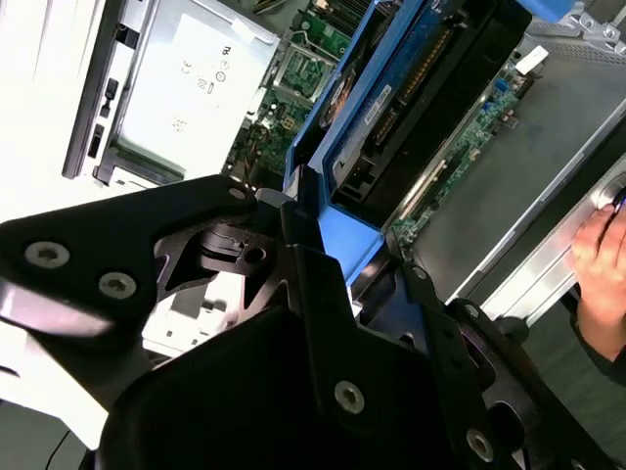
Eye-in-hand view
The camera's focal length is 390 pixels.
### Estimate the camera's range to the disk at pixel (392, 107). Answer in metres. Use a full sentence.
The z-distance from the camera to the disk at pixel (392, 107) is 0.130 m.

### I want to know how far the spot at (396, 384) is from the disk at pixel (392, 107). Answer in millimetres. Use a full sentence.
As the crow flies, the spot at (396, 384) to the disk at pixel (392, 107) is 90 mm.

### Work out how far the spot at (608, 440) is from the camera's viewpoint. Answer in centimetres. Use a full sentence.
Along the camera's viewing axis, the spot at (608, 440) is 219.5 cm out.

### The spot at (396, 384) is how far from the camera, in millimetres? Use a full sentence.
In this image, the depth of the spot at (396, 384) is roughly 78 mm.

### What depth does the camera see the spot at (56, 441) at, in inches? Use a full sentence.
From where the picture was taken, the spot at (56, 441) is about 44.9 in away.

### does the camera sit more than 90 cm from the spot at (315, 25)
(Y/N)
N

